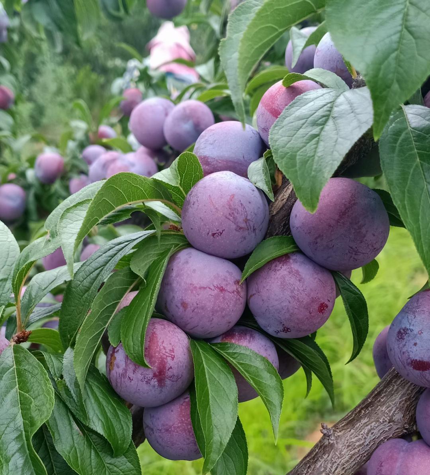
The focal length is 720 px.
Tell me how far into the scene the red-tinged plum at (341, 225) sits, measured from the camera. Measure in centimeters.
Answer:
approx. 40 cm
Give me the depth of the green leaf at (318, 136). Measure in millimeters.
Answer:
approx. 348 mm
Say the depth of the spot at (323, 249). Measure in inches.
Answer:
approx. 16 in
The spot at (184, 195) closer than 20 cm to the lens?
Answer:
no
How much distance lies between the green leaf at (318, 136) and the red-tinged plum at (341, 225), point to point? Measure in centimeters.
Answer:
approx. 7 cm
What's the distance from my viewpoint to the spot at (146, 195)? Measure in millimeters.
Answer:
approx. 415 mm
